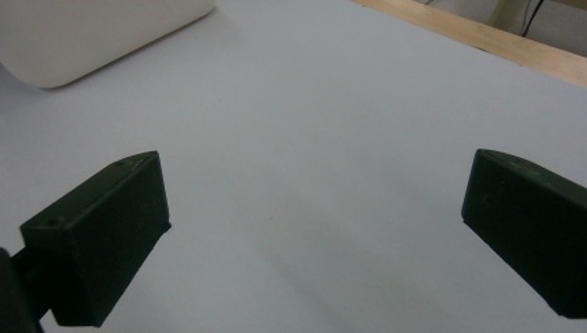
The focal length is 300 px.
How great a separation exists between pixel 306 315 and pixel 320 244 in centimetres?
4.5

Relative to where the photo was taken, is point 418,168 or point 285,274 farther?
point 418,168

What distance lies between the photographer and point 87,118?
0.285 m

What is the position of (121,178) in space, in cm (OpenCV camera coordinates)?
(-4.1, 0.3, 7.1)

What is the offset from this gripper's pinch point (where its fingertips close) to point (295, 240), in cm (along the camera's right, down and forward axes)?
(-0.7, 4.4, 9.4)

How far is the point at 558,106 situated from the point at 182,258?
351 millimetres

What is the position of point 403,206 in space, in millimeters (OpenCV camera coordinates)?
(81, 29, 220)

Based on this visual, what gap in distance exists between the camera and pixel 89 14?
0.285 m

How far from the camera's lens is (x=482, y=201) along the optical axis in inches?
3.24

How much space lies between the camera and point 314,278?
0.191 m

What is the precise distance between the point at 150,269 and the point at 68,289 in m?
0.155

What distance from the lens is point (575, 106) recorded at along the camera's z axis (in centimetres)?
27.7

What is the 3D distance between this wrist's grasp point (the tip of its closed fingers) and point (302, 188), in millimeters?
120

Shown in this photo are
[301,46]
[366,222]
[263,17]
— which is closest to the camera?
[366,222]

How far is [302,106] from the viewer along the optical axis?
11.32 inches

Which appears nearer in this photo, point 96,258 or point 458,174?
point 96,258

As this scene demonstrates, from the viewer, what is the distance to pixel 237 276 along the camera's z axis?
19.3 centimetres

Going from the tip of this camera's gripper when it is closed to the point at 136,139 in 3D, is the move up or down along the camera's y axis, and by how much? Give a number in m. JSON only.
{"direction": "up", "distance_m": 0.030}

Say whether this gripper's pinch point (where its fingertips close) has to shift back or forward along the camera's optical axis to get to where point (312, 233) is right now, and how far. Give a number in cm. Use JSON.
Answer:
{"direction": "forward", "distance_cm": 9.7}

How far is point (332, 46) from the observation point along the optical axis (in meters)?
0.348

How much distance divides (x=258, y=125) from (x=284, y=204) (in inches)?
3.39

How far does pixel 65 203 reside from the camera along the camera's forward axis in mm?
62

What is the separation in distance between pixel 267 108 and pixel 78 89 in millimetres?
203

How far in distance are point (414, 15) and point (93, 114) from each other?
42.7 centimetres

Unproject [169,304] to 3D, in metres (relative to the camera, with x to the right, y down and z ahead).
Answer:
(-0.076, 0.085, 0.184)

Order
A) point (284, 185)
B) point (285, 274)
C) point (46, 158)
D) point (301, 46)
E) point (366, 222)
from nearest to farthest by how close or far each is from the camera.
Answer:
point (285, 274) < point (366, 222) < point (284, 185) < point (46, 158) < point (301, 46)

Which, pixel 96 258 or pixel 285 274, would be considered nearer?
pixel 96 258
